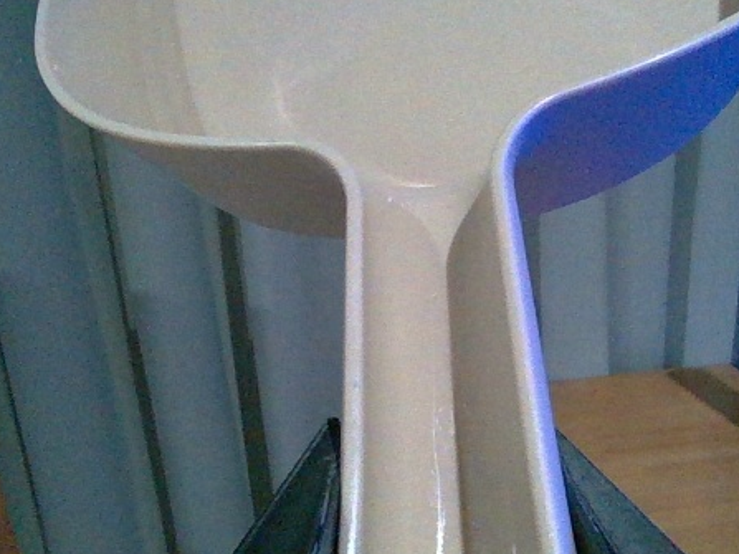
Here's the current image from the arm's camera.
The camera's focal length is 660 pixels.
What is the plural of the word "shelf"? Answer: The plural of "shelf" is "shelves".
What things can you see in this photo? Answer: I can see a cream scoop-shaped object like a dustpan, two black gripper fingers, a grey-blue ridged backdrop and a brown wooden surface.
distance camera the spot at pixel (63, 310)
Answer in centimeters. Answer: Around 76.7 centimeters
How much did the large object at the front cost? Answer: I can't tell what it cost from a photo.
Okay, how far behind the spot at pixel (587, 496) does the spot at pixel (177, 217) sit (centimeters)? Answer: Around 66.2 centimeters
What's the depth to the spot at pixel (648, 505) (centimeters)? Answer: Around 58.4 centimeters
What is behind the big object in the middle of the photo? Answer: A grey-blue surface with upright folds or ridges is behind it, along with a brown wooden surface on the right.
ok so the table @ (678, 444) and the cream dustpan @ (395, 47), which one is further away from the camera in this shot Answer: The table
